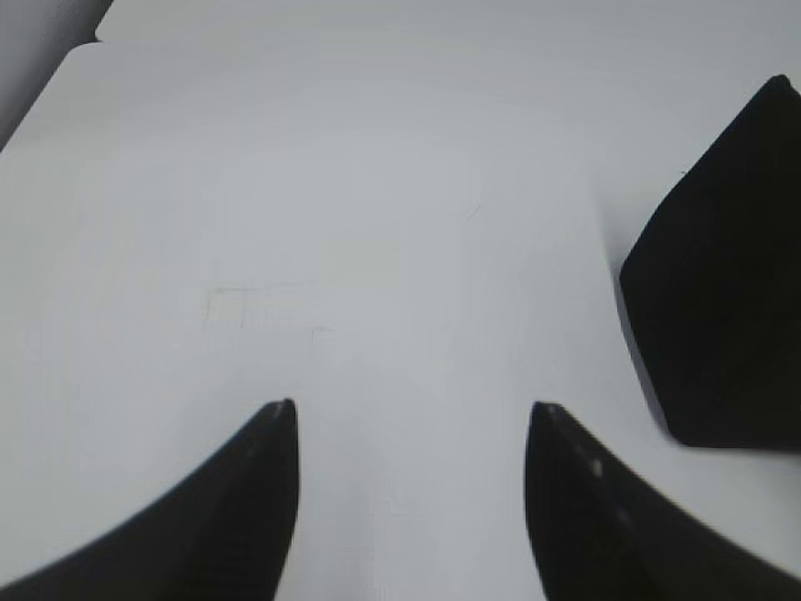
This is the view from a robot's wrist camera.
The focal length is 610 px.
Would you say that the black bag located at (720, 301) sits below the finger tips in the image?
No.

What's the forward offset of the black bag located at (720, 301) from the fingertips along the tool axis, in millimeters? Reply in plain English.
To be level with the black bag located at (720, 301), the gripper must still advance 169 mm.

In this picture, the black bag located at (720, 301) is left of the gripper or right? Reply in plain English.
With the gripper as reference, the black bag located at (720, 301) sits to the right.

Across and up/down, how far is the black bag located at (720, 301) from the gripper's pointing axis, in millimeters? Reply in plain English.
Aligning the claw with the black bag located at (720, 301) in the gripper's own frame takes 145 mm right and 37 mm down.

